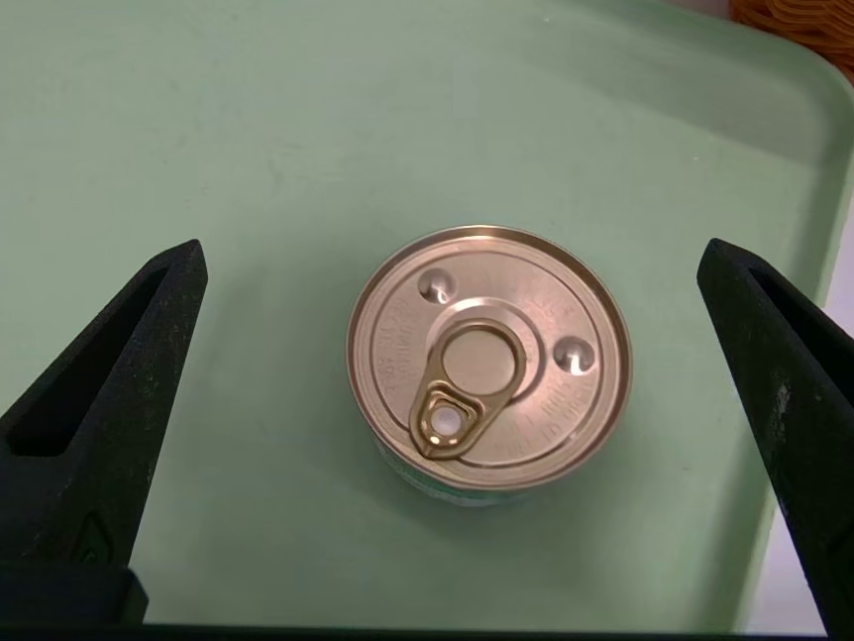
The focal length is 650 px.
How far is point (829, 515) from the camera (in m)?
0.078
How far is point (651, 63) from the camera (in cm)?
23.8
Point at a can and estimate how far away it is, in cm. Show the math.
Position in the image: (488, 345)
Edge pixels: (362, 414), (615, 303)
Size in pixels = sqrt((615 - 362)**2 + (414 - 303)**2) = 276 px
True size ~ 6.5 cm
Depth = focal length * true size / size in pixels = 650 * 6.5 / 276 = 15.3 cm
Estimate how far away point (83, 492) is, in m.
0.072
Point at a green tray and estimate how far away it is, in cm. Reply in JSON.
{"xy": [56, 99], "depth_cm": 23.3}
